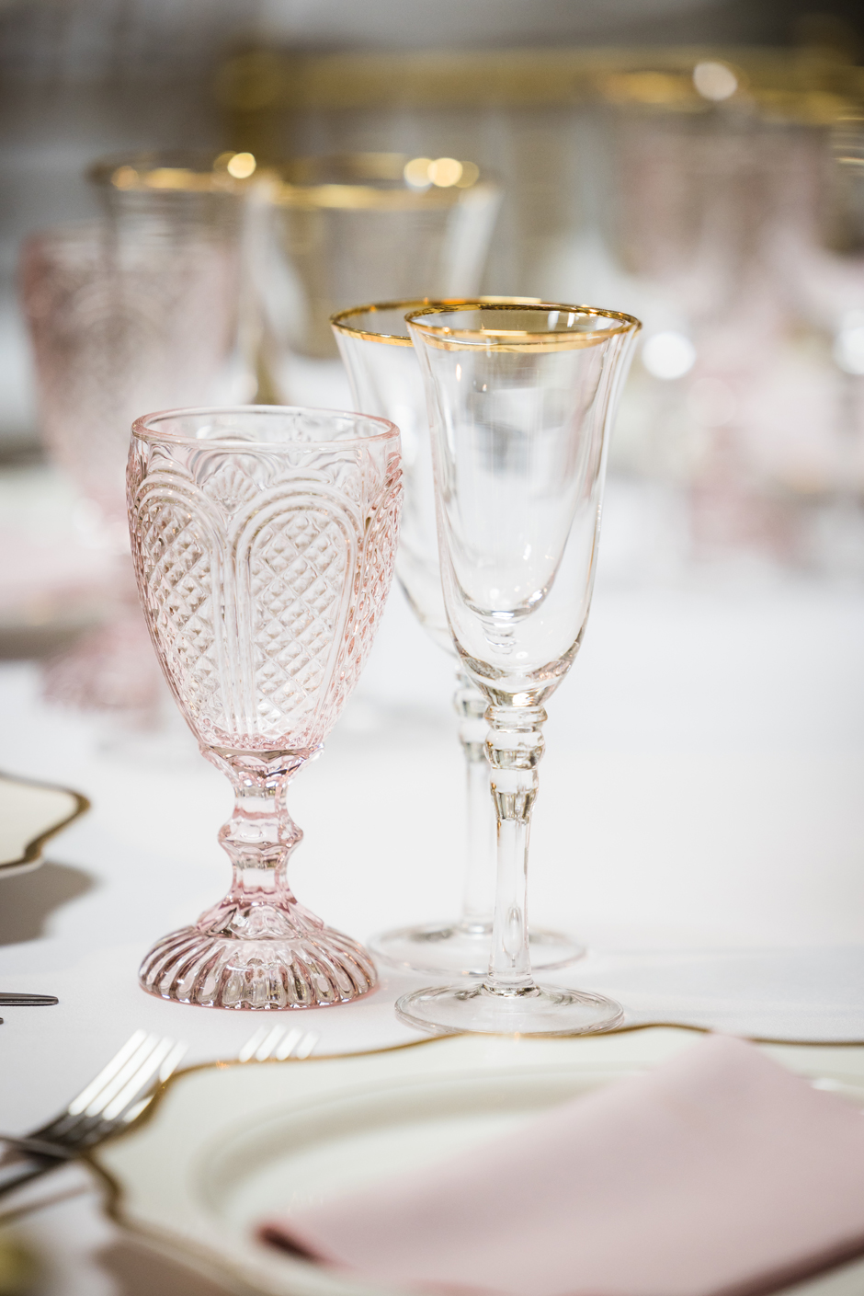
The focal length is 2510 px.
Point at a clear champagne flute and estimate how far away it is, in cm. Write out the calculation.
Position in the image: (516, 582)
Endpoints: (510, 1028), (521, 307)
Apparent size = sqrt((521 - 510)^2 + (1028 - 307)^2) = 721 px
Real size: about 20.7 cm
Depth = focal length * real size / apparent size = 2510 * 20.7 / 721 = 72.1 cm
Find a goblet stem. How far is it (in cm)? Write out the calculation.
Position in the image: (512, 836)
Endpoints: (509, 994), (515, 706)
Apparent size = sqrt((515 - 509)^2 + (994 - 706)^2) = 288 px
Real size: about 8.4 cm
Depth = focal length * real size / apparent size = 2510 * 8.4 / 288 = 73.2 cm
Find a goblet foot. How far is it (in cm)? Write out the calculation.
Position in the image: (258, 969)
Endpoints: (142, 967), (374, 969)
Apparent size = sqrt((374 - 142)^2 + (969 - 967)^2) = 232 px
Real size: about 6.9 cm
Depth = focal length * real size / apparent size = 2510 * 6.9 / 232 = 74.7 cm
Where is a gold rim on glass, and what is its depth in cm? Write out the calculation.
Position in the image: (522, 336)
Endpoints: (405, 320), (642, 326)
Apparent size = sqrt((642 - 405)^2 + (326 - 320)^2) = 237 px
Real size: about 6.6 cm
Depth = focal length * real size / apparent size = 2510 * 6.6 / 237 = 69.9 cm
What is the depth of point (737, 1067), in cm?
64.8
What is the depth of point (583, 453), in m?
0.720
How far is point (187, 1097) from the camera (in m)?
0.659
